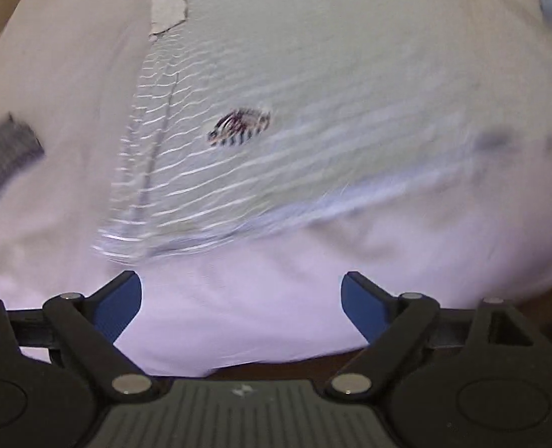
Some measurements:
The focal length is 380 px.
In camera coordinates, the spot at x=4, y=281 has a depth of thirty-six centimetres.
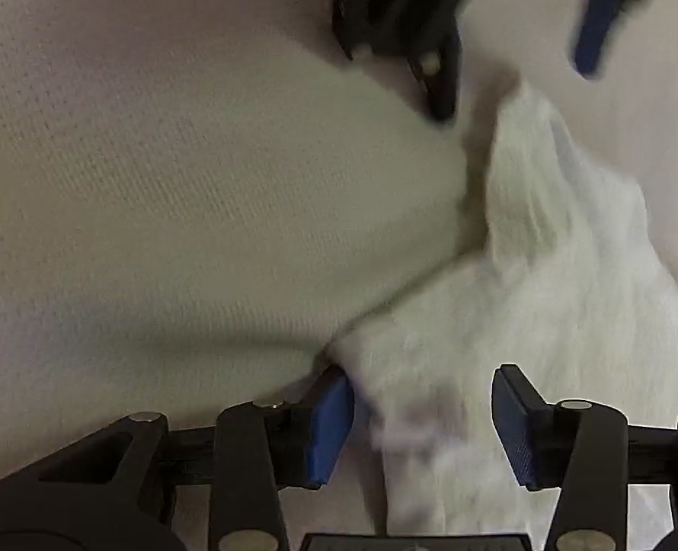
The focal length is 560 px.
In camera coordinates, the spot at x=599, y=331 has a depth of twenty-four centimetres.
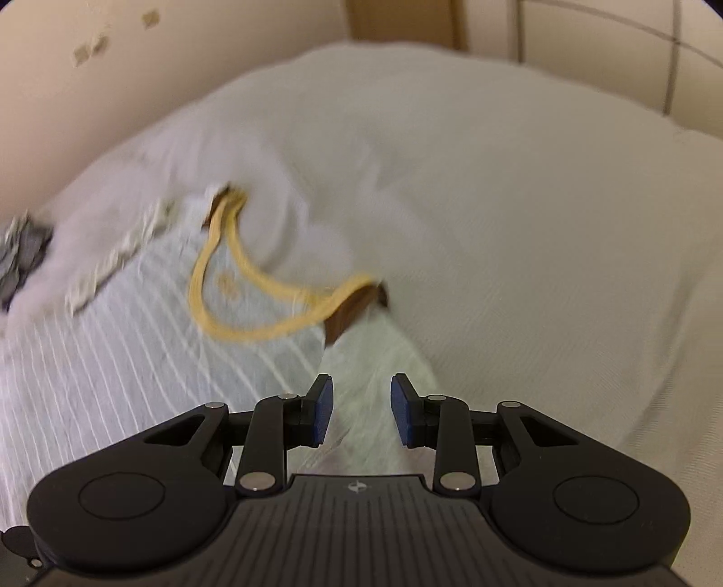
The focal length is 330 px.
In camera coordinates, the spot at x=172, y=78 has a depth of one hundred fourteen centimetres.
